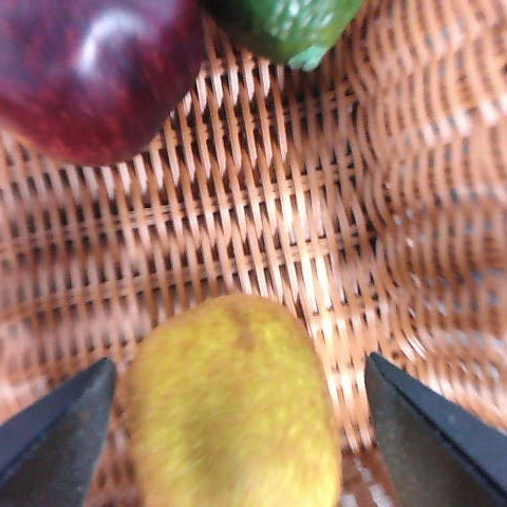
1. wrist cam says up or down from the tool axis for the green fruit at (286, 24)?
up
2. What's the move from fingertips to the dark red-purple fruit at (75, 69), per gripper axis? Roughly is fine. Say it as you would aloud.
four centimetres left / seven centimetres up / one centimetre forward
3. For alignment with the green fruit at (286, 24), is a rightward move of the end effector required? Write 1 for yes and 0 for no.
1
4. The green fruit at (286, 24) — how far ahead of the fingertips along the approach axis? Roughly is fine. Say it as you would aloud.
three centimetres
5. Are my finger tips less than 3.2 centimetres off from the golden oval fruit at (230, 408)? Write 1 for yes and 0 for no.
1
